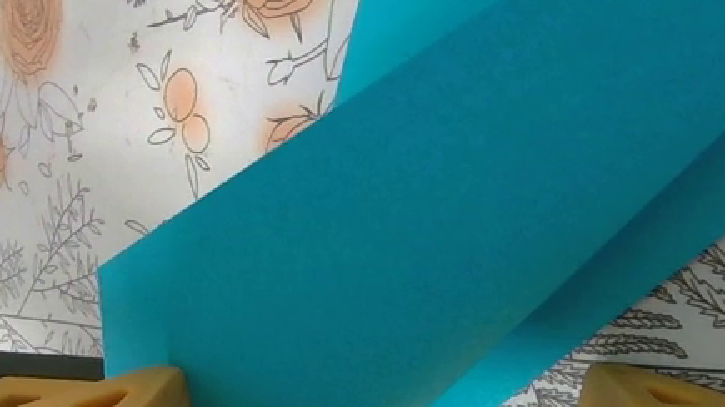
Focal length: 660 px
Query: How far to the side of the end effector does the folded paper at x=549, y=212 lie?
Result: 2 centimeters right
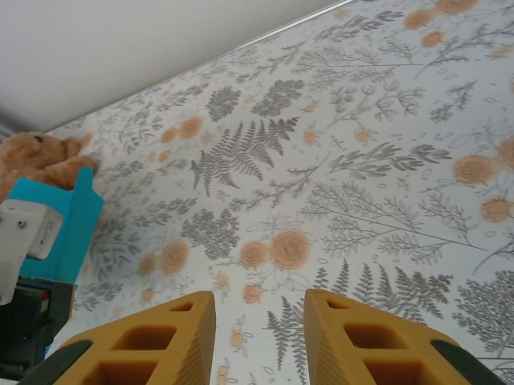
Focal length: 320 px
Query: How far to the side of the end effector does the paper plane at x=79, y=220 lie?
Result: 19 centimeters left
